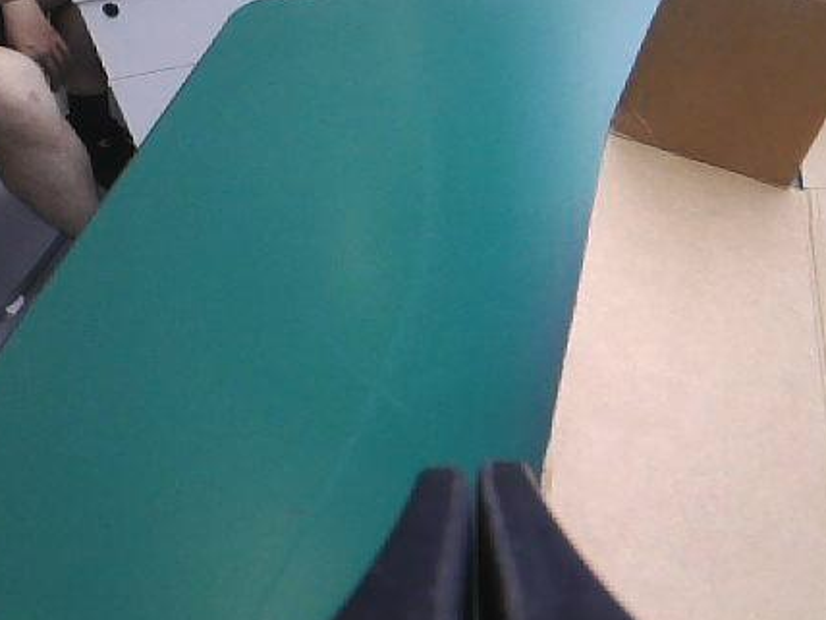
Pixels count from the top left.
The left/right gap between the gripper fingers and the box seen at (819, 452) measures 12 cm right.
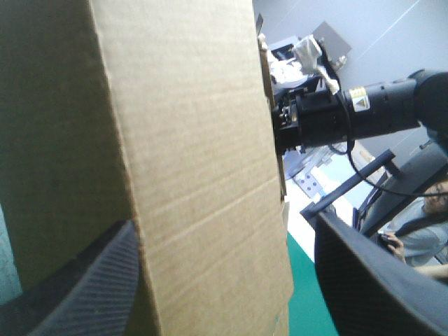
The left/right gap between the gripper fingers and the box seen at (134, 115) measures 3 cm left.
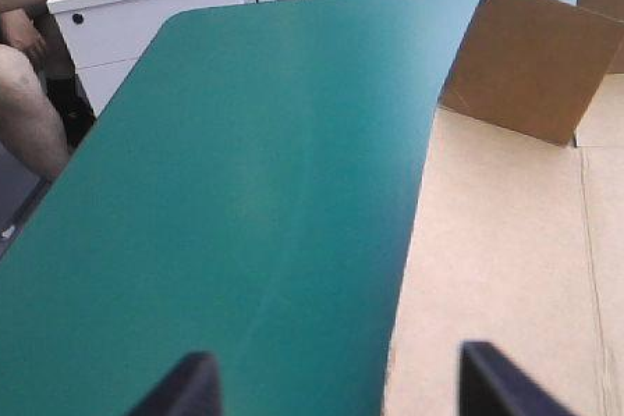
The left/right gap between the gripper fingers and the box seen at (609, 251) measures 15 cm right.
